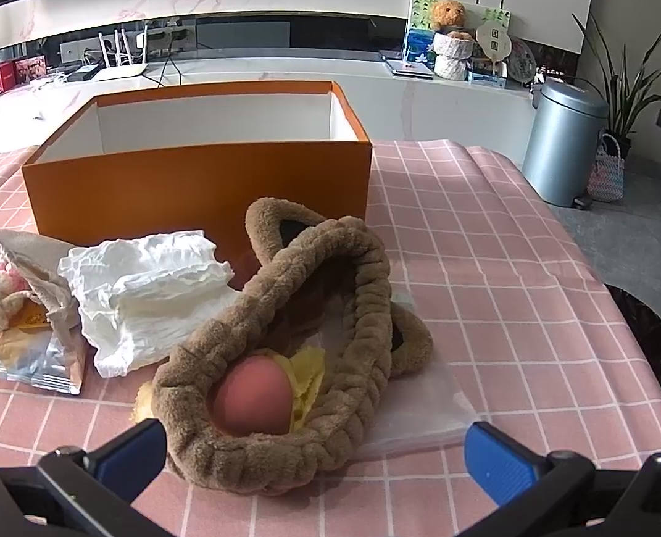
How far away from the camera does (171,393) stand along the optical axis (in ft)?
0.709

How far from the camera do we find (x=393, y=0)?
4.962 feet

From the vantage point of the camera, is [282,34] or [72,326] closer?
[72,326]

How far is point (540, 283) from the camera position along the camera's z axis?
42.7cm

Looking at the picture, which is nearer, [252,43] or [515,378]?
[515,378]

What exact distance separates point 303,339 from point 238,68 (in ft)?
4.605

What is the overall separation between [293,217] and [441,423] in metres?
0.180

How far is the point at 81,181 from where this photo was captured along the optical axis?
34.0 cm

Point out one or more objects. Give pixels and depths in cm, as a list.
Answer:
- pink ball (253, 395): 24.5 cm
- brown plush headband (318, 343): 32.8 cm
- snack packet (38, 358): 28.7 cm
- crumpled white cloth (145, 293): 28.0 cm
- grey bin (565, 146): 135.7 cm
- yellow cloth (303, 386): 28.6 cm

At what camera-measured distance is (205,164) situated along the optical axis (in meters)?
0.352

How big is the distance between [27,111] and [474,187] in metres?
1.669

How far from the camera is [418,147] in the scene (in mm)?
675

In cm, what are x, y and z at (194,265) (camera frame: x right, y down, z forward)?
(-9.1, -0.3, 30.4)

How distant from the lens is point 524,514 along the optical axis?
66mm

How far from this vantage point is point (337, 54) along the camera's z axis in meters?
1.651

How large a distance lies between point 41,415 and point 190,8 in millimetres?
1685

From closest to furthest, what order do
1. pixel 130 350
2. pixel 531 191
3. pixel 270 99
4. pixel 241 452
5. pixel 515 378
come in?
pixel 241 452, pixel 130 350, pixel 515 378, pixel 270 99, pixel 531 191

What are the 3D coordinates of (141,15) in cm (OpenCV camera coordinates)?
(-71.8, -100.3, 150.3)
